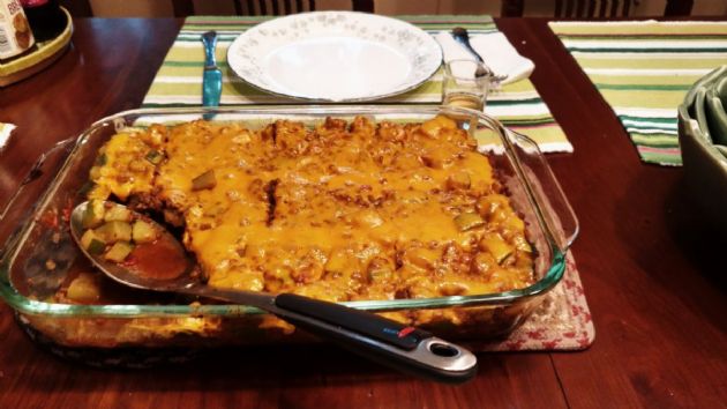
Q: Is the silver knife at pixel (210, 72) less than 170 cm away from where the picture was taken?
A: yes
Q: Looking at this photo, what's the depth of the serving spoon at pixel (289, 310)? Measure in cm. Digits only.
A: 66.3
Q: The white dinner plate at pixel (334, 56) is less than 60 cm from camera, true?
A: no
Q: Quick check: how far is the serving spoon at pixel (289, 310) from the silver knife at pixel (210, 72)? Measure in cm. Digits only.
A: 43.8
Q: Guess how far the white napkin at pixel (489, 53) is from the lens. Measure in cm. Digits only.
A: 107.4
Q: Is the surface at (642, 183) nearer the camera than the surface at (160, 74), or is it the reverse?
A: surface at (642, 183)
